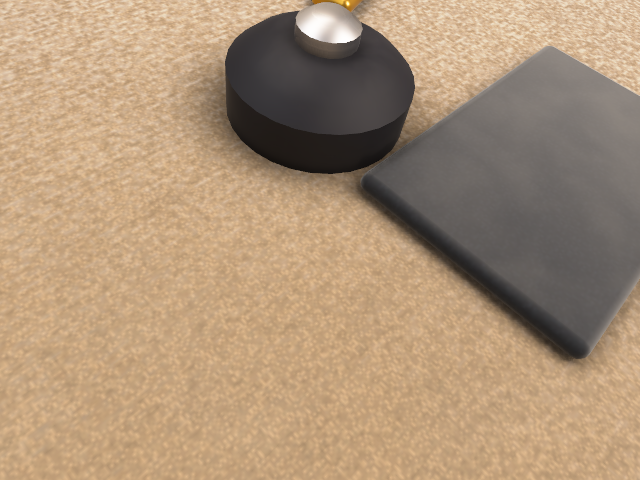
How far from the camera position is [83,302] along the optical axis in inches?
8.33

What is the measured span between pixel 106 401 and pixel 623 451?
0.695 feet

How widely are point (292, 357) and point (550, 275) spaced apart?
0.132 metres

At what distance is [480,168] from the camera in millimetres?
277

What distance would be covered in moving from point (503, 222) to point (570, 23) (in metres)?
0.263

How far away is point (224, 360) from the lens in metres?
0.205

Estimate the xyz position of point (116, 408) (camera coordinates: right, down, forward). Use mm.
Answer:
(-78, 65, 188)

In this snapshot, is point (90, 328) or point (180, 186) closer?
point (90, 328)

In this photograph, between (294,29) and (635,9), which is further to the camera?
(635,9)

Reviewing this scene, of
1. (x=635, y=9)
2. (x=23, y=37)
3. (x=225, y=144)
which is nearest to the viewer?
(x=225, y=144)

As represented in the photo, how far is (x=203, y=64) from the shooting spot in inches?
12.47

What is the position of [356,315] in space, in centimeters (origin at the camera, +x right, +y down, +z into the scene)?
(1.7, 3.5, 22.6)

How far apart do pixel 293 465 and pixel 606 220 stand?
8.19 inches

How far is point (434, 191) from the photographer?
26.2 centimetres

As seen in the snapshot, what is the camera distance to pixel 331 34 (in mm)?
250

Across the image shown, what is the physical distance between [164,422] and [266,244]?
0.093m

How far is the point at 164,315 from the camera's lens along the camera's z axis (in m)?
0.213

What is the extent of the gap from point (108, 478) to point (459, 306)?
0.538ft

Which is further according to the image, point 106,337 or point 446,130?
point 446,130

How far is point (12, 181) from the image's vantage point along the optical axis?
9.58 inches

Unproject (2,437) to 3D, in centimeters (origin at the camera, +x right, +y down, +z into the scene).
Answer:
(-11.5, 7.1, 17.7)

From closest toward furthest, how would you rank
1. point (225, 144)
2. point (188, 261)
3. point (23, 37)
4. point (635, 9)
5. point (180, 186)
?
1. point (188, 261)
2. point (180, 186)
3. point (225, 144)
4. point (23, 37)
5. point (635, 9)

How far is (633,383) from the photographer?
0.737 ft
